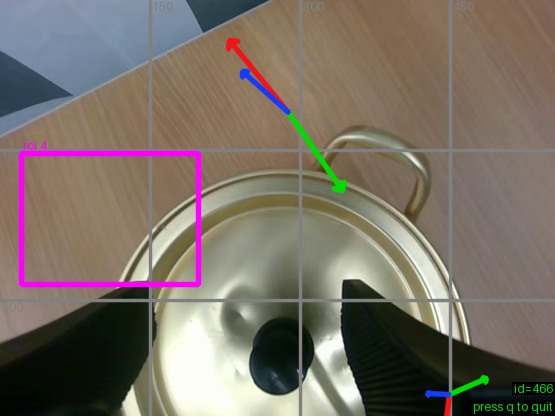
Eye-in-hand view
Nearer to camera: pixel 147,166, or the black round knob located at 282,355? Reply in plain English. In the comparison between pixel 147,166 and the black round knob located at 282,355, the closer to the camera is the black round knob located at 282,355.
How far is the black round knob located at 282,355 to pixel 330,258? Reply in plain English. Measured in 3D, the distance from the black round knob located at 282,355 to pixel 330,258 is 5.2 centimetres.
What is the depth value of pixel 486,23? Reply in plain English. Along the camera's viewing axis, pixel 486,23 is 24.5 centimetres out.
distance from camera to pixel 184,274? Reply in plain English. The camera sees pixel 184,274 at a depth of 17.3 centimetres.
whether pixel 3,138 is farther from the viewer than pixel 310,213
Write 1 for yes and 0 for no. 1
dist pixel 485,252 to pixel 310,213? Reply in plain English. The estimated distance from pixel 310,213 to pixel 485,252 is 13.3 centimetres.
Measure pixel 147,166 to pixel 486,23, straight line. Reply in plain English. Pixel 147,166 and pixel 486,23 are 27.3 centimetres apart.
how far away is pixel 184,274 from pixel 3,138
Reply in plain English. The real-world distance between pixel 3,138 and pixel 184,274 is approximately 22.2 centimetres.
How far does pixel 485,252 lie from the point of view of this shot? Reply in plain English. The depth at pixel 485,252 is 22.2 centimetres.
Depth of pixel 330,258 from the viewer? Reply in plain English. Along the camera's viewing axis, pixel 330,258 is 16.7 centimetres out.
